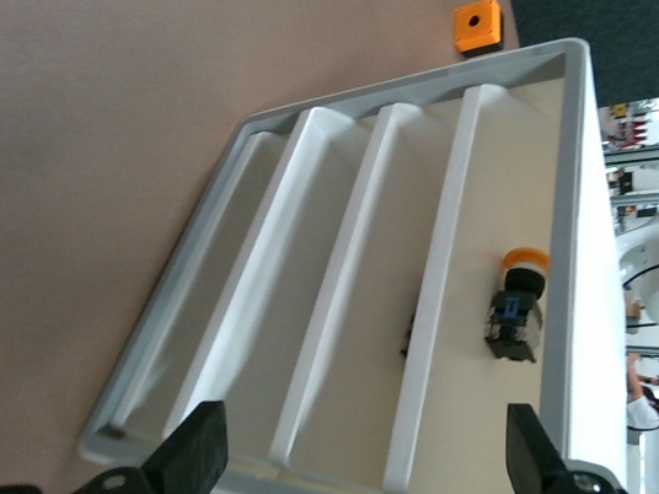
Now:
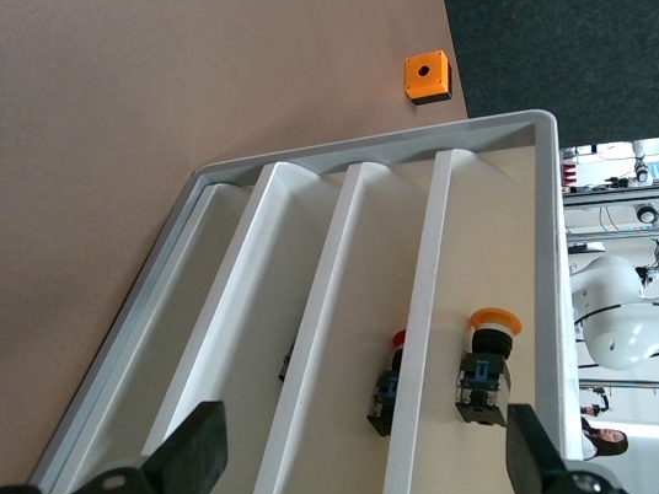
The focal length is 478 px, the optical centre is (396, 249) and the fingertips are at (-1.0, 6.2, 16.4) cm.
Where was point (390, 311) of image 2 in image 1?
[424, 255]
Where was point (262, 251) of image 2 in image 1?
[299, 195]
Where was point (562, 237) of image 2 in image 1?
[587, 167]
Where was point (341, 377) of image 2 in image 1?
[370, 312]
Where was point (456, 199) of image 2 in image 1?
[485, 137]
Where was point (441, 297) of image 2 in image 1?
[471, 237]
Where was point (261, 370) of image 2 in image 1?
[298, 302]
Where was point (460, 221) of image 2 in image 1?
[490, 160]
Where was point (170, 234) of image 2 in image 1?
[216, 181]
